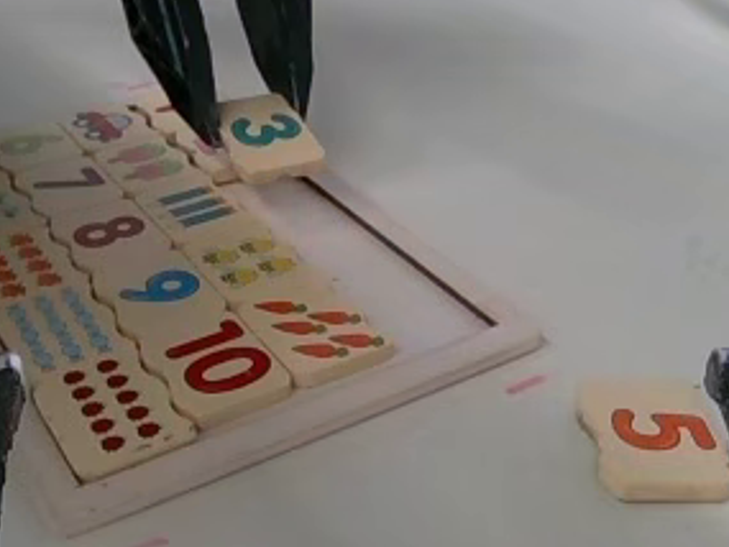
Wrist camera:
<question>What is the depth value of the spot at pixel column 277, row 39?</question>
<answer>31.2 centimeters</answer>
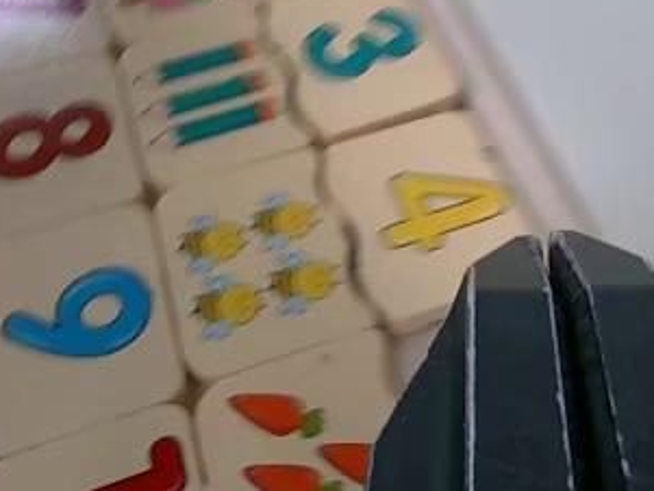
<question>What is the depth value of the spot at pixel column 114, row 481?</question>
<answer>11.8 centimeters</answer>
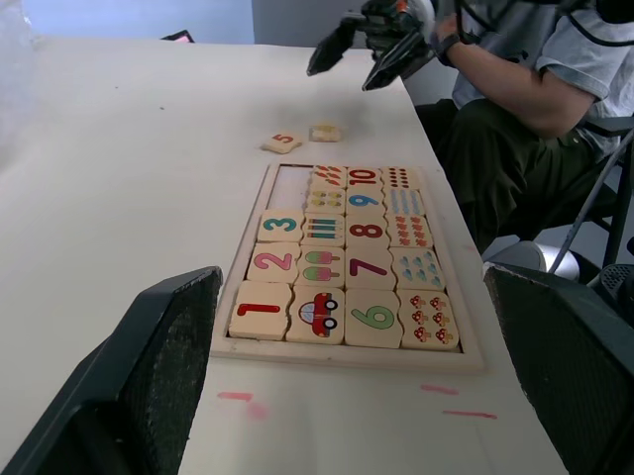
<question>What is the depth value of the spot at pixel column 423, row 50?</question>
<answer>38.2 centimeters</answer>
